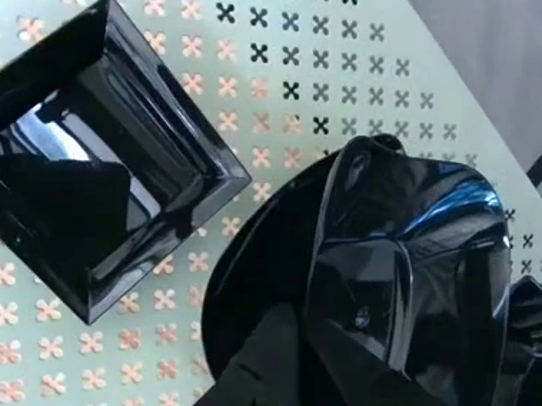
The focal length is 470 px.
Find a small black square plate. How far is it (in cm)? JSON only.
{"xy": [76, 149], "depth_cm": 12.4}
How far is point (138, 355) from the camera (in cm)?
14.2
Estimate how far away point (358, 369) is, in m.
0.075
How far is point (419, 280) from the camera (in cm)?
12.6
